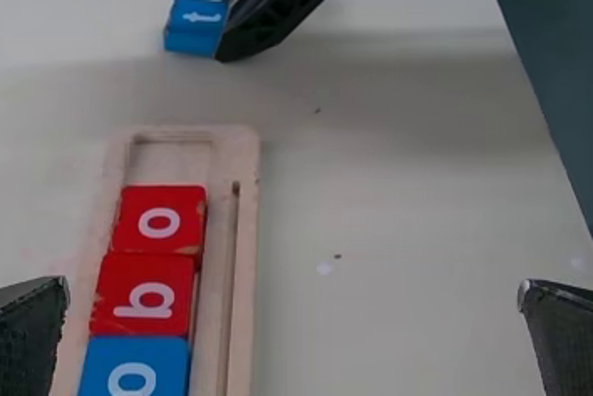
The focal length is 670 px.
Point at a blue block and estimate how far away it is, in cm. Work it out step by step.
Pixel: (136, 378)
Opposite edges: (80, 381), (187, 388)
Apparent size = sqrt((187 - 80)^2 + (388 - 381)^2) = 107 px
Actual size: about 3.1 cm
Depth = focal length * actual size / apparent size = 670 * 3.1 / 107 = 19.4 cm
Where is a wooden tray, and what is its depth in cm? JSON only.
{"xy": [218, 156], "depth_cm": 25.3}
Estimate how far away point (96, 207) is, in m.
0.238
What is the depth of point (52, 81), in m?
0.284
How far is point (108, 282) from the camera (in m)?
0.212
